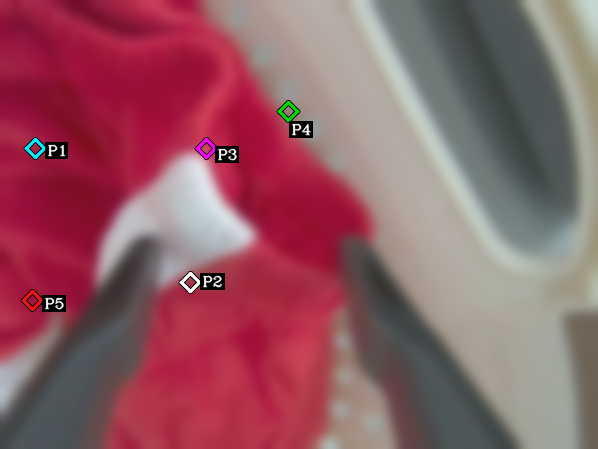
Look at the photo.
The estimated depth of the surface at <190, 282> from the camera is 9.6 cm.
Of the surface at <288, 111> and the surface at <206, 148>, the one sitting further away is the surface at <288, 111>.
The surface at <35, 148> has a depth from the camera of 12.1 cm.
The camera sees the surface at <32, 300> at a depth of 12.2 cm.
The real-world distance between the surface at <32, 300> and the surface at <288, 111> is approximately 9.3 cm.
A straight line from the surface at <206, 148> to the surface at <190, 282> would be 3.0 cm long.
